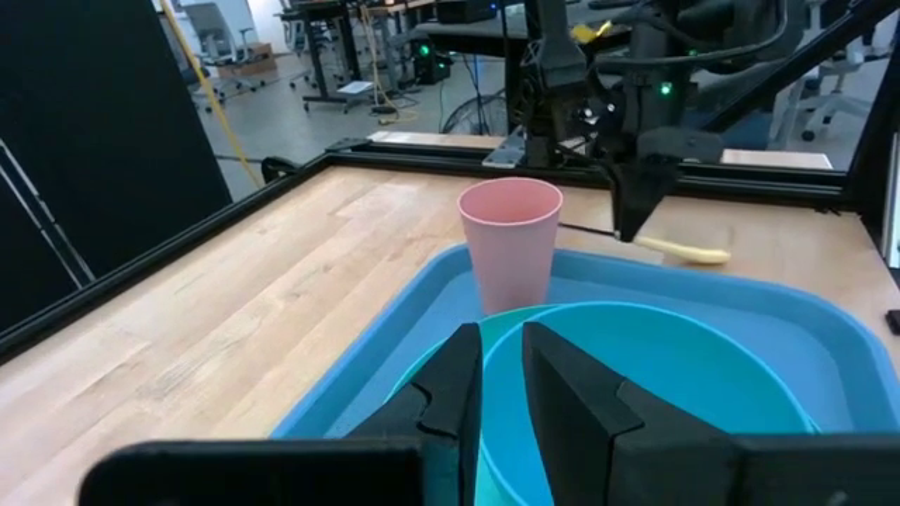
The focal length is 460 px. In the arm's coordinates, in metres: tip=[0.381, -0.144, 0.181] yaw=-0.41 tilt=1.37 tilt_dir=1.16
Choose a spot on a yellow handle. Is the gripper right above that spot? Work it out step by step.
Yellow handle: at (698, 255)
Going straight down, the gripper lands: below the picture
Offset right in the picture: about 0.223 m
Offset up in the picture: about 0.295 m
Picture right, in the arm's axes = (cos(yaw), sin(yaw)) = (cos(-0.41), sin(-0.41)) = (0.917, -0.399)
Picture up, in the arm's axes = (-sin(yaw), cos(yaw)) = (0.399, 0.917)
Move = offset right * picture right + offset up * picture up = 0.223 * (0.917, -0.399) + 0.295 * (0.399, 0.917) = (0.322, 0.182) m
Goal = tip + move = (0.381, -0.144) + (0.322, 0.182) = (0.703, 0.038) m
Distance to move = sqrt(0.322^2 + 0.182^2) = 0.370 m
Lined up (within 0.02 m)? 0.370 >= 0.02, so no
